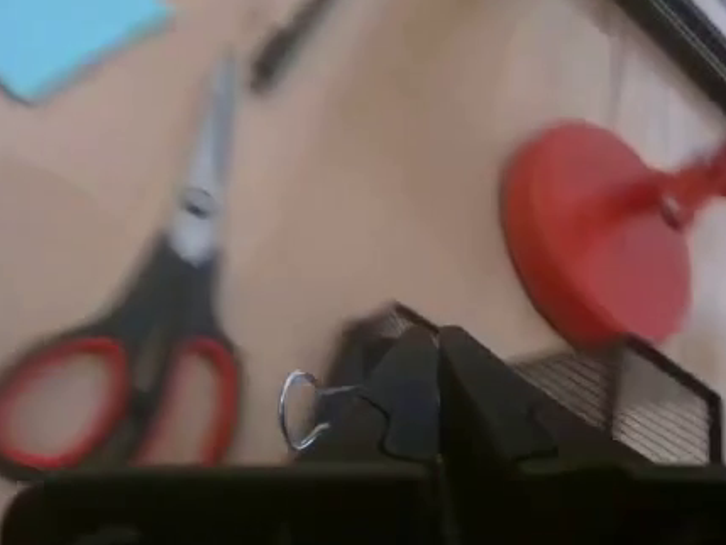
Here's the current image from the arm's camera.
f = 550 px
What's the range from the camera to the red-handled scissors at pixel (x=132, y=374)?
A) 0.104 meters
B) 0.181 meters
B
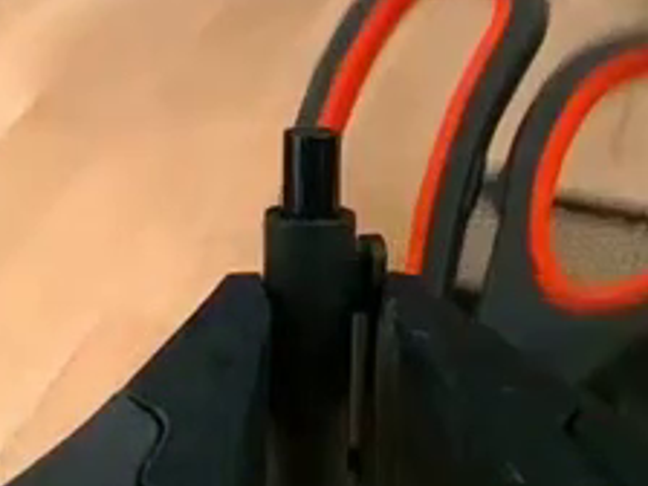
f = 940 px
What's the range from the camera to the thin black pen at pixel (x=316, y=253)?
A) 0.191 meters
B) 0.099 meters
B
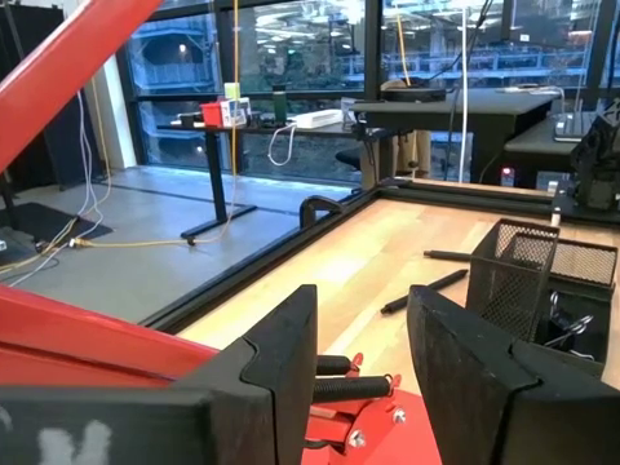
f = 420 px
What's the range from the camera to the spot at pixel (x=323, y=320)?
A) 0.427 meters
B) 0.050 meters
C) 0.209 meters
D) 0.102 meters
A
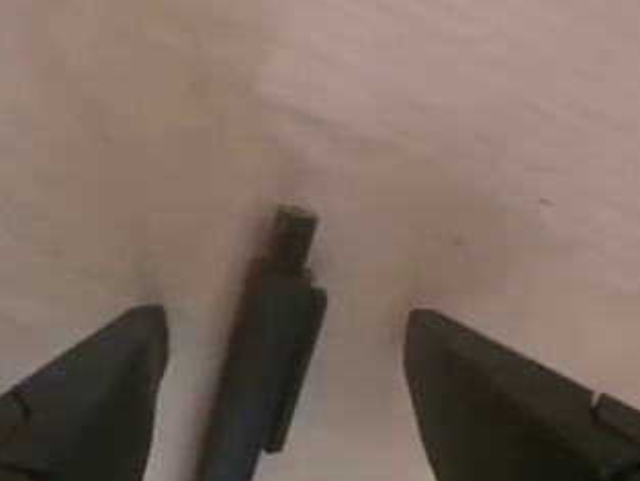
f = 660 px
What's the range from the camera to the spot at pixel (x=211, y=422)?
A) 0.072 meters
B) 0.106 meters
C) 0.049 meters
B
